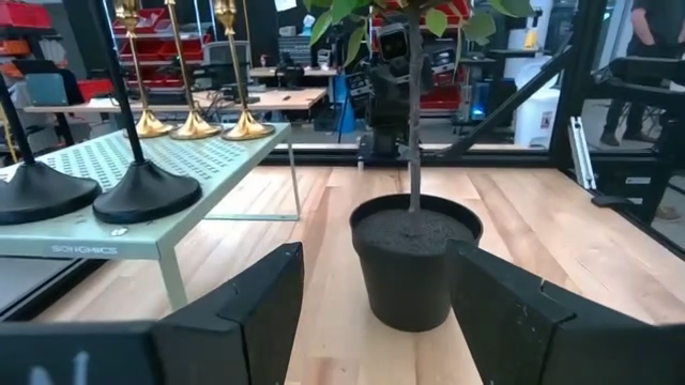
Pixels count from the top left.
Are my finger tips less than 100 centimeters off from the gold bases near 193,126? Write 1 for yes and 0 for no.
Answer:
1
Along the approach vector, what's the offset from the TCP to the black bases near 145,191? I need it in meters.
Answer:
0.116
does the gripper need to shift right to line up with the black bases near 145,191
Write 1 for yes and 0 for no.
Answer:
0
